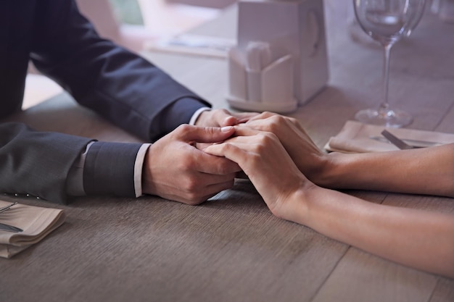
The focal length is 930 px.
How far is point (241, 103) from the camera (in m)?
1.31
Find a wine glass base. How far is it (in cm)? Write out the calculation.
Location: (384, 118)
Edges: (355, 116), (412, 119)
Size in pixels = √((412 − 355)² + (119 − 116)²) = 57 px
True size ≈ 7.6 cm
Depth = focal length × true size ÷ size in pixels = 930 × 7.6 ÷ 57 = 124.0 cm
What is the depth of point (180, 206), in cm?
104.8
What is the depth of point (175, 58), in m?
1.52
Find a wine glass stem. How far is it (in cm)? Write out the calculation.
Location: (386, 80)
Edges: (384, 114), (388, 43)
Size in pixels = √((388 − 384)² + (114 − 43)²) = 71 px
True size ≈ 9.6 cm
Depth = focal length × true size ÷ size in pixels = 930 × 9.6 ÷ 71 = 125.7 cm
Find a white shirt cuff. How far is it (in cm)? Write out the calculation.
Location: (139, 169)
Edges: (135, 196), (143, 144)
Size in pixels = √((143 − 135)² + (196 − 144)²) = 53 px
True size ≈ 6.0 cm
Depth = focal length × true size ÷ size in pixels = 930 × 6.0 ÷ 53 = 105.3 cm
